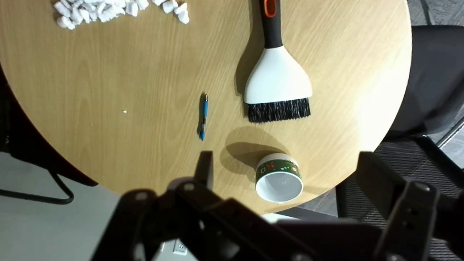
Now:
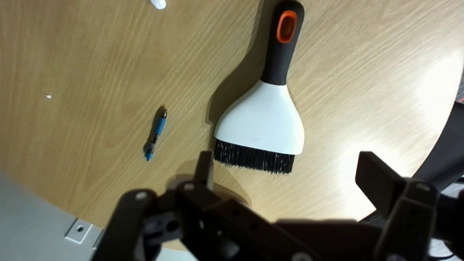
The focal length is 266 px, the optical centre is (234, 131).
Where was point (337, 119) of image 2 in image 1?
[329, 60]
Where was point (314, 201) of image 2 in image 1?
[338, 135]
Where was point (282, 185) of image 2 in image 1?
[308, 129]
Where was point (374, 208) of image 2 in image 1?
[388, 127]
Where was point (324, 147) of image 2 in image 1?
[329, 86]
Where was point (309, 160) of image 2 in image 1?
[321, 100]
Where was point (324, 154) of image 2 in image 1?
[331, 91]
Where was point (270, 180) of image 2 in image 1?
[298, 127]
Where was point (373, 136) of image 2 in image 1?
[363, 64]
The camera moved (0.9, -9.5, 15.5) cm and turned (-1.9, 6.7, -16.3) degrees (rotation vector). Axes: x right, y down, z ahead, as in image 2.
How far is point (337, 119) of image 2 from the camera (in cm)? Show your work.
Match in image 1: (329, 60)
Lens distortion: small
Without the rotation = (329, 60) rotated by (1.9, -6.7, 16.3) degrees = (313, 78)
Disparity in y = 78 − 119 = -41 px
Pixels from centre = 78 − 131 = -53 px
Depth = (focal length × move down − pixels from centre × move ahead) / disparity = (266 × (-9.5) − (-53) × 15.5) / (-41) = (-2527 − (-821.5)) / (-41) = -1705.5 / (-41) = 41.6 cm
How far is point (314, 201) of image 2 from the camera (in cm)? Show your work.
Match in image 1: (338, 135)
Lens distortion: small
Without the rotation = (338, 135) rotated by (1.9, -6.7, 16.3) degrees = (300, 150)
Disparity in y = 150 − 201 = -51 px
Pixels from centre = 150 − 131 = 19 px
Depth = (focal length × move down − pixels from centre × move ahead) / disparity = (266 × (-9.5) − 19 × 15.5) / (-51) = (-2527 − 294.5) / (-51) = -2821.5 / (-51) = 55.3 cm
